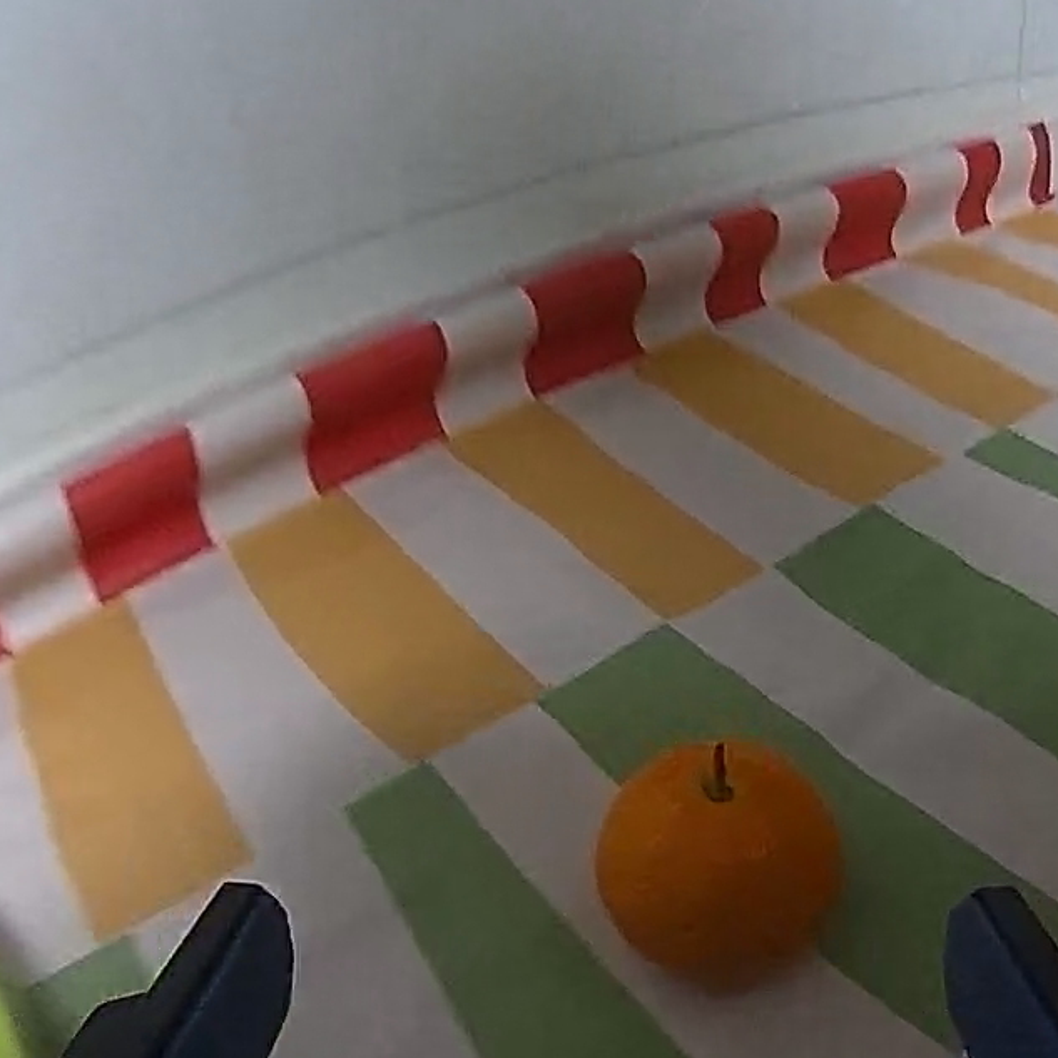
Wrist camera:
Give your best guess for how wide the orange near (x=716, y=861) is. In cm, please. Number only.
3.9
